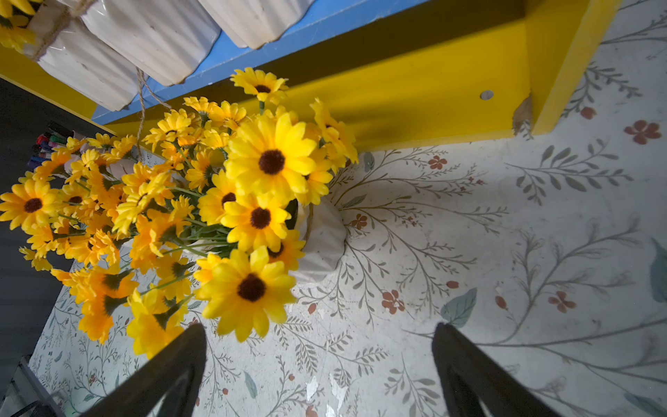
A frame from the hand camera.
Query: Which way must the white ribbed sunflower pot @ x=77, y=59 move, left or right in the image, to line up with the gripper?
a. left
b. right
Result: b
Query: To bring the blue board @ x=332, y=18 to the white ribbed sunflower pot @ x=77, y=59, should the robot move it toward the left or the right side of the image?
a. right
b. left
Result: b
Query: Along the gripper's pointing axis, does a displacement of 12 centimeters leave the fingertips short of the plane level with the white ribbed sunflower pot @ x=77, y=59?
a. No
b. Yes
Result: b
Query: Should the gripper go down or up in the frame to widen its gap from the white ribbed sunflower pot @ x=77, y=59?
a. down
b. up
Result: a
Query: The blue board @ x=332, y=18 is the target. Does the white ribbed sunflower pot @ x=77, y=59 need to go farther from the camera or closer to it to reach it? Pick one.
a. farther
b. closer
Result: b
